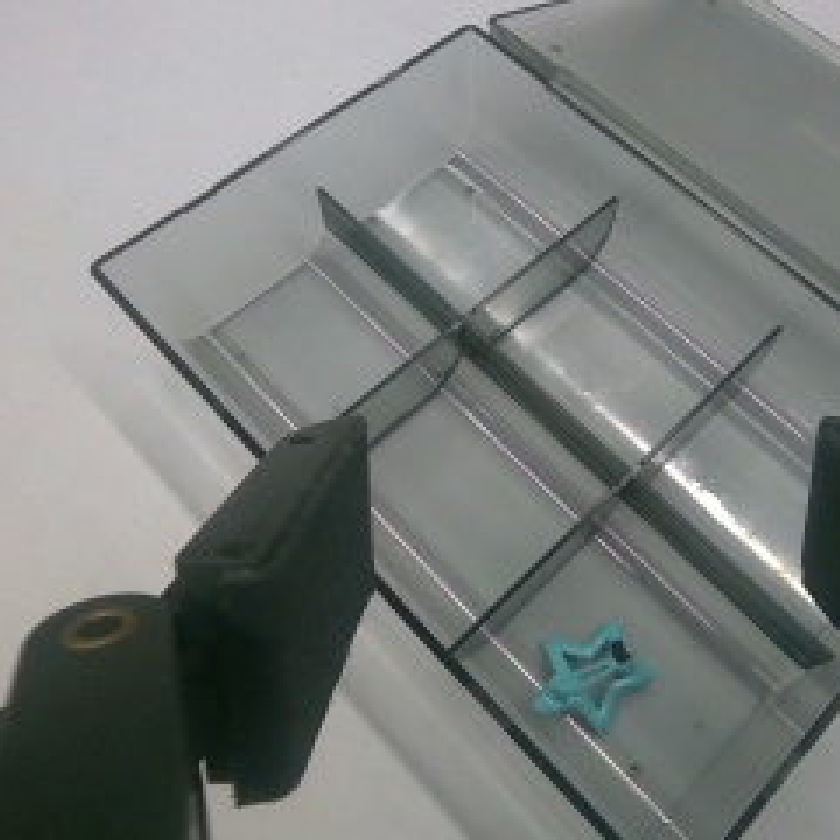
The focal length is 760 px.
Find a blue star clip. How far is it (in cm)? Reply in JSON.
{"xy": [593, 673], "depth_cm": 18.3}
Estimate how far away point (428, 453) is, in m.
0.207
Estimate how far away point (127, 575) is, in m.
0.191
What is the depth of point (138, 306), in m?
0.189
